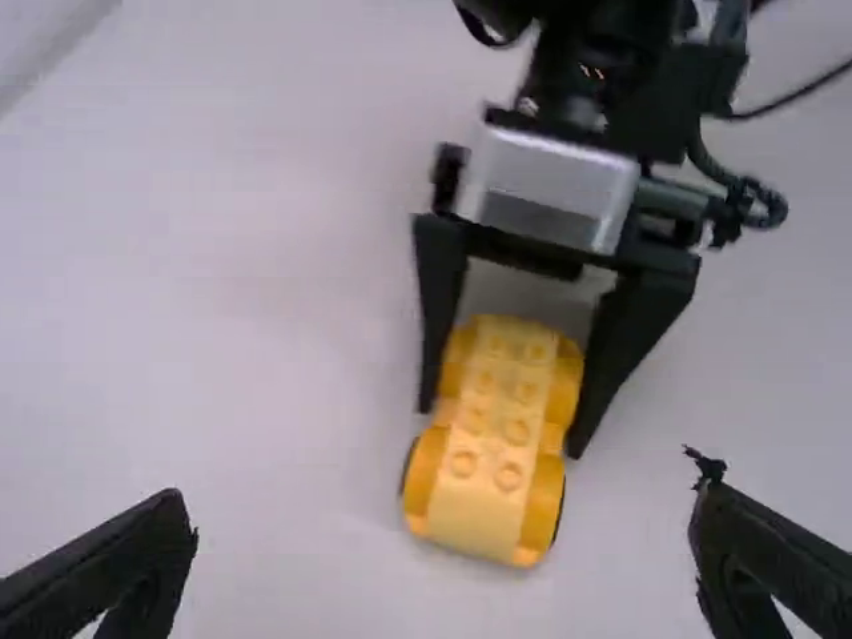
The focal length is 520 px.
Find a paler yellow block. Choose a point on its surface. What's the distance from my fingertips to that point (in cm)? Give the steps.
Where the fingertips would meet: pixel (440, 513), depth ≈ 9.5 cm
Paler yellow block: pixel (483, 486), depth ≈ 19.4 cm
Forward = object depth - fingertip depth = 19.4 - 9.5 = 9.9 cm
Right of the fingertips ≈ 1.7 cm
Down from the fingertips ≈ 2.6 cm
Total distance = √(forward² + right² + down²) = √(9.9² + 1.7² + 2.6²) = 10.4 cm
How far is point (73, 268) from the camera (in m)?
0.32
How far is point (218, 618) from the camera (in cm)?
20.8
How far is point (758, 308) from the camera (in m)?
0.26
